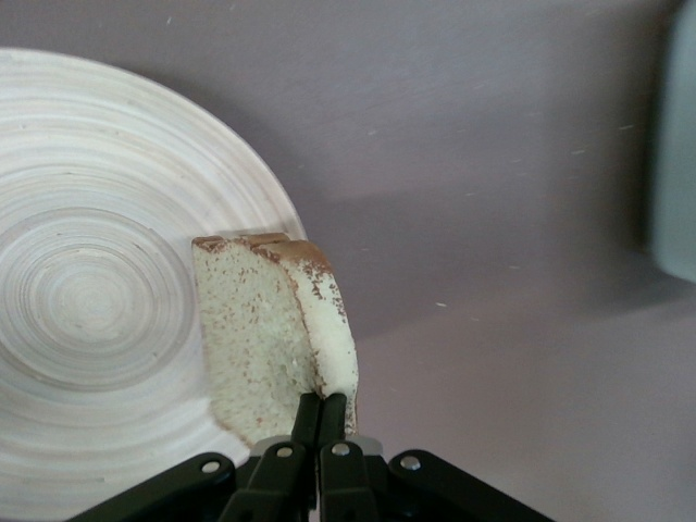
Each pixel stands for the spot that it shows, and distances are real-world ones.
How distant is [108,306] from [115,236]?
0.04 m

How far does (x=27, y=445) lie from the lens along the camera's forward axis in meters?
0.29

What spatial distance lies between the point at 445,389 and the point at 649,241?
230mm

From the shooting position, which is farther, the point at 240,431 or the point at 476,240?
the point at 476,240

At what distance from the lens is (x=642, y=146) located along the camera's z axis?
1.179 feet

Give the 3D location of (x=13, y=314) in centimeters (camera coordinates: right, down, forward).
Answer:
(-21.9, 3.4, 27.1)

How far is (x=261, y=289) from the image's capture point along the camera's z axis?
0.17 m

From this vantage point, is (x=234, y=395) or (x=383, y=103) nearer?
(x=234, y=395)

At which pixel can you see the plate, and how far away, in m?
[98,305], 0.269 m

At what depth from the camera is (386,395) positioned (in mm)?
368

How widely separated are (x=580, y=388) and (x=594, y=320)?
2.96 inches

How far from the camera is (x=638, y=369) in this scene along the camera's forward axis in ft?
1.42

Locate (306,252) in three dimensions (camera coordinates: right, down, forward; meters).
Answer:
(-0.017, -0.004, 0.161)

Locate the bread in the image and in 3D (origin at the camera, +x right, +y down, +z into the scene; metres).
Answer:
[266,337], at (-0.034, 0.031, 0.172)

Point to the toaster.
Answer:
[680,152]

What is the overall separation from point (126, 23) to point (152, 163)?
3.42 inches

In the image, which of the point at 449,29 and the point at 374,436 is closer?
the point at 449,29

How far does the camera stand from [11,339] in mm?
274

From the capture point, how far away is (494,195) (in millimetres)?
340

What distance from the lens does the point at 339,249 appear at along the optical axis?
0.32 meters
